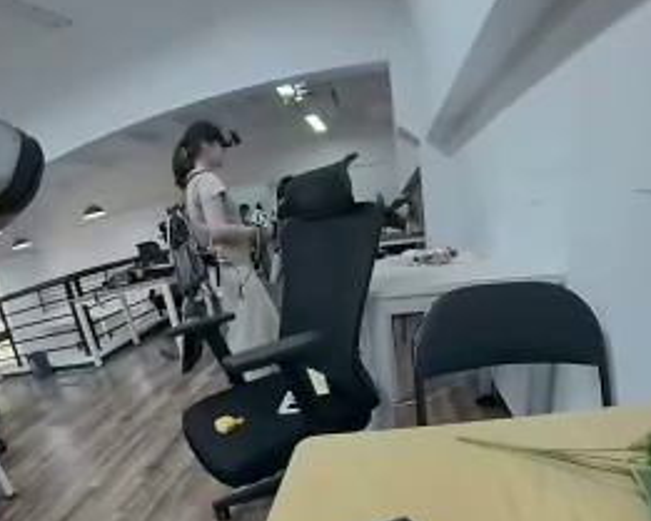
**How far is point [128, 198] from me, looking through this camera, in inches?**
192.2in

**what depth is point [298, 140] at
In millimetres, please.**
4746mm

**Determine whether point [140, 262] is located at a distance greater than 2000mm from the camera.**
Yes

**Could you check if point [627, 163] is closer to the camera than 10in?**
No

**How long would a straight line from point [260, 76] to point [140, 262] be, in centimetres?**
220.1cm

